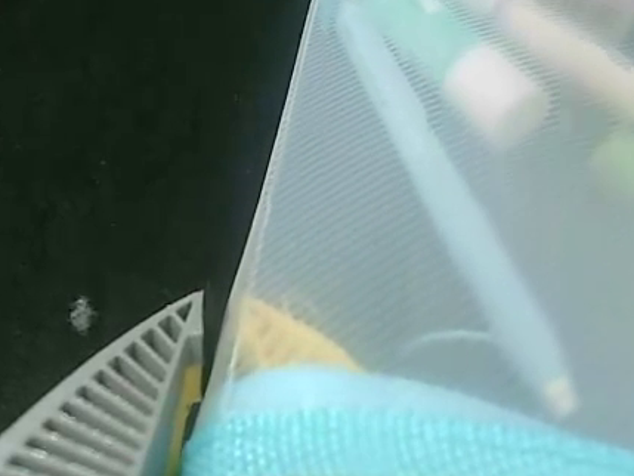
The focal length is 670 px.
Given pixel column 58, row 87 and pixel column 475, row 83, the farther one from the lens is pixel column 58, row 87.
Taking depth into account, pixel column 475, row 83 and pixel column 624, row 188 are 0.051 metres apart.
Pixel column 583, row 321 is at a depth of 0.183 metres.
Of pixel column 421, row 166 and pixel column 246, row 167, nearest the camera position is pixel column 421, row 166.
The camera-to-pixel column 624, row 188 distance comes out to 0.195 metres.
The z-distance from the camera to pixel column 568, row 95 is 0.196 metres.
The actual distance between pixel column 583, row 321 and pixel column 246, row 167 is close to 0.118 metres.
